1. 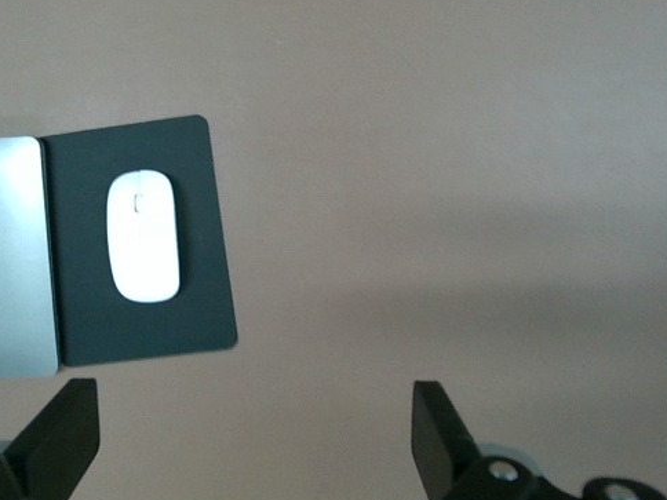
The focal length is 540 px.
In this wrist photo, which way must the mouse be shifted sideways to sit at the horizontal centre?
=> Right
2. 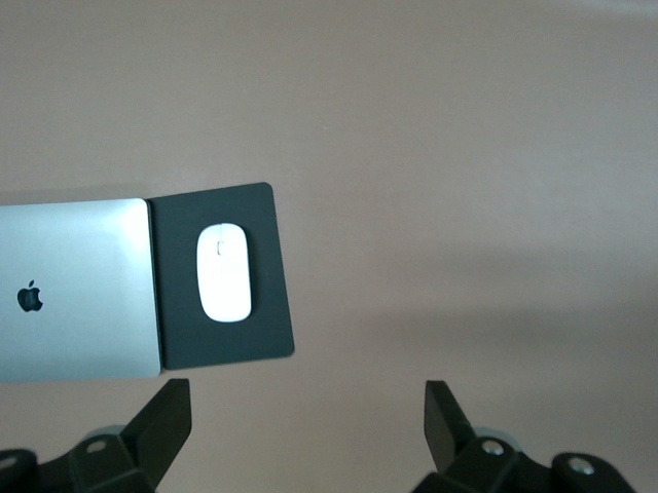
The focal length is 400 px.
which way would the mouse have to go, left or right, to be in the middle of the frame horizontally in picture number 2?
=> Right
